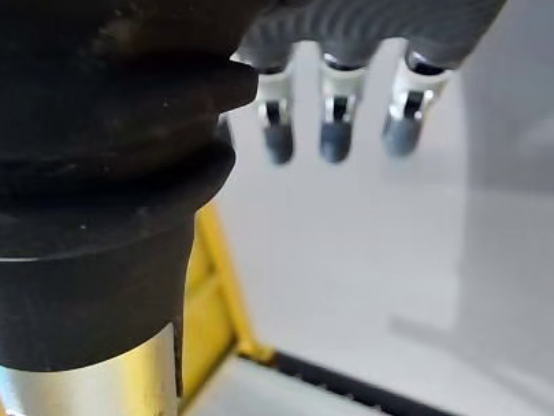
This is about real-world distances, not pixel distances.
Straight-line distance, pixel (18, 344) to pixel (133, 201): 3.6 centimeters.
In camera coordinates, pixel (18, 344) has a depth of 7.6 centimeters.
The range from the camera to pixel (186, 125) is 6.5 centimeters.
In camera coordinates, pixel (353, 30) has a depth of 10.8 centimeters.
